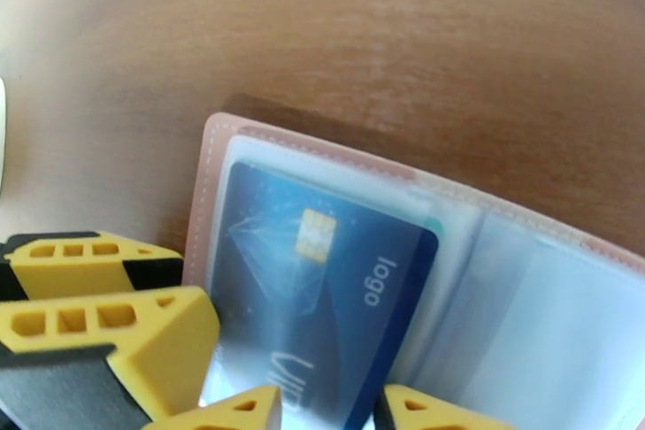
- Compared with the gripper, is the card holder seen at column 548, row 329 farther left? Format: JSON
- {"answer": false}
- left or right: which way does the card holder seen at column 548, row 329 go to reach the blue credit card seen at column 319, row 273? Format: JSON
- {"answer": "left"}
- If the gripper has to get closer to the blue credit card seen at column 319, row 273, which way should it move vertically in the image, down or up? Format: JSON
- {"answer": "up"}
